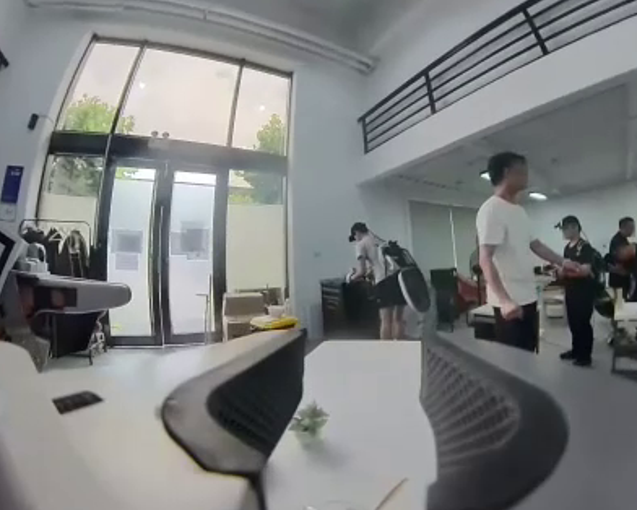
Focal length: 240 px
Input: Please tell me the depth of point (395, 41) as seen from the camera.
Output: It's roughly 318.9 cm from the lens.
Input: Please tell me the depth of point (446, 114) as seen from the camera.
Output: It's roughly 232.2 cm from the lens.
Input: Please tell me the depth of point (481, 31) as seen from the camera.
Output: It's roughly 173.6 cm from the lens.
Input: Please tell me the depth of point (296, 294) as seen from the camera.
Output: It's roughly 362.1 cm from the lens.
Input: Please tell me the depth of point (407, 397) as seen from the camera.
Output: It's roughly 63.6 cm from the lens.
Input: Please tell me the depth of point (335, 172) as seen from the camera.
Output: It's roughly 392.9 cm from the lens.
